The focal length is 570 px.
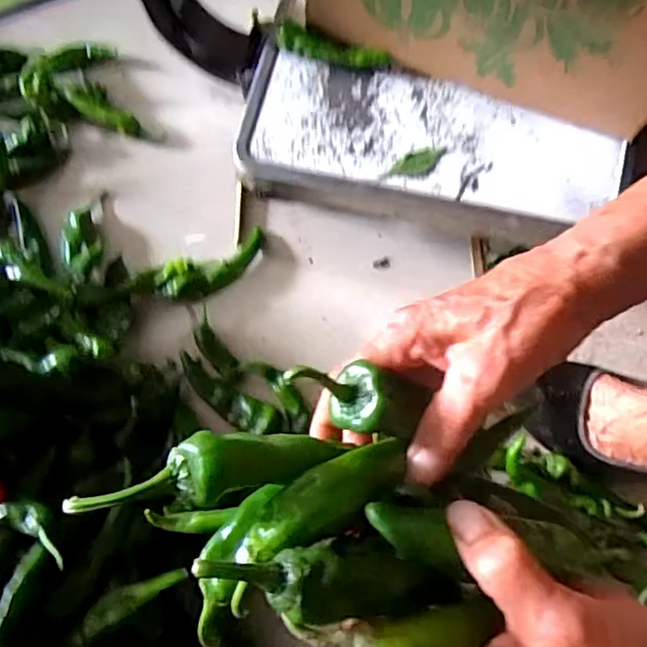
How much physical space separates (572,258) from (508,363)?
55mm

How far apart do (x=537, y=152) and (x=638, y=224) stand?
27.3cm

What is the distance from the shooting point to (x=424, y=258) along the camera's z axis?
22.20 inches

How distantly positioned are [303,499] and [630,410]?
361 millimetres

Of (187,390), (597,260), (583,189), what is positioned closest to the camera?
(597,260)

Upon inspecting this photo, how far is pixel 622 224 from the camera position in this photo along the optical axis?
243 mm

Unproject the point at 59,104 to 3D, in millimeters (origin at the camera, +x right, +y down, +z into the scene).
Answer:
(-292, -242, 626)

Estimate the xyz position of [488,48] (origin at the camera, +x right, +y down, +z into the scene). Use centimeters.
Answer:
(12.8, -21.4, 44.1)

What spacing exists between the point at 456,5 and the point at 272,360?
1.097 feet

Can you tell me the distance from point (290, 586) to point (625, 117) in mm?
432

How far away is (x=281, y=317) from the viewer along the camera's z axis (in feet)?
1.844

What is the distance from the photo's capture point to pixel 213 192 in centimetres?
62.8

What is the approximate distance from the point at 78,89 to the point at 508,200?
47.3cm

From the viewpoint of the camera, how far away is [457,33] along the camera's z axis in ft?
1.454

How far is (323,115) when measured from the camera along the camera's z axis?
505 mm

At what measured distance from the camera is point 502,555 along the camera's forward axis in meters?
0.219

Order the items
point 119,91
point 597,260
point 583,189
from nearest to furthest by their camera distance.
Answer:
point 597,260 → point 583,189 → point 119,91

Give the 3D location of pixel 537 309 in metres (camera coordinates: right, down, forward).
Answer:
(0.090, -0.006, 0.238)

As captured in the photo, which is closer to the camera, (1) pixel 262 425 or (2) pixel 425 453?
(2) pixel 425 453

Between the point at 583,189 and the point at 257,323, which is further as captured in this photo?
the point at 257,323

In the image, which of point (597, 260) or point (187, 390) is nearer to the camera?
point (597, 260)

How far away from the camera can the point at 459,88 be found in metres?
0.501

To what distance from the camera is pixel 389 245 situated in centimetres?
57.5
